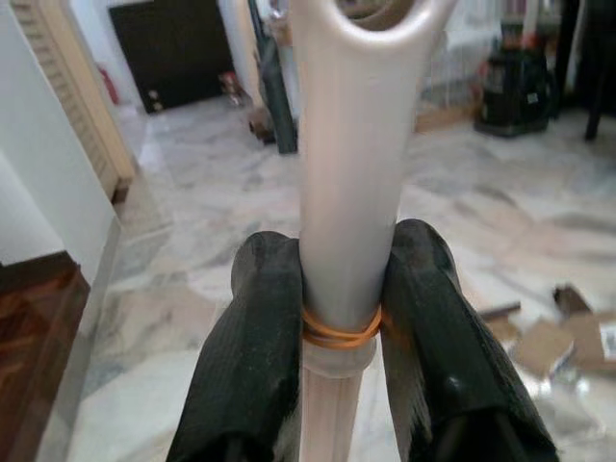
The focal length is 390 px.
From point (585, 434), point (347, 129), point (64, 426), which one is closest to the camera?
point (347, 129)

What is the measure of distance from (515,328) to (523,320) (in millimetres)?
47

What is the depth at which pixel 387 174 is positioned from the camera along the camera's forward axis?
74 millimetres

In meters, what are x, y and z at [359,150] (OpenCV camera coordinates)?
(0.008, -0.013, 0.066)

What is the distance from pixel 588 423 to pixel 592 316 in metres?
0.238

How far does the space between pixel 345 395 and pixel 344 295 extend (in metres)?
0.048

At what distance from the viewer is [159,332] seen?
1160 millimetres

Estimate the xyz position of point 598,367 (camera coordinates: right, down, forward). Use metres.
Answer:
(0.601, 0.287, 0.817)

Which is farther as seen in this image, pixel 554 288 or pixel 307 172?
pixel 554 288

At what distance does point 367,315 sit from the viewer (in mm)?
89

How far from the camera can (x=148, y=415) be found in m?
0.930

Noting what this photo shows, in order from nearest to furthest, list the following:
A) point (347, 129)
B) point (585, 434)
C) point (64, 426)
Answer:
point (347, 129) → point (585, 434) → point (64, 426)

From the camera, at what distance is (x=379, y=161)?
2.71 inches

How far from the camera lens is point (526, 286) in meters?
1.076

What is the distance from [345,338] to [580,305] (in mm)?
1083

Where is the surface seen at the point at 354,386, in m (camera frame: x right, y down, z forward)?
(0.013, 0.046, 0.115)

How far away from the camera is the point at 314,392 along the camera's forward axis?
108 millimetres

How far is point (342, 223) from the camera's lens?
0.245 ft

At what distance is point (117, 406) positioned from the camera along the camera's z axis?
37.89 inches

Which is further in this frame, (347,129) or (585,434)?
(585,434)

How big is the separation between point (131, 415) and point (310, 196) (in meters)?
1.063

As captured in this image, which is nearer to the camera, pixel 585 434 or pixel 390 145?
pixel 390 145
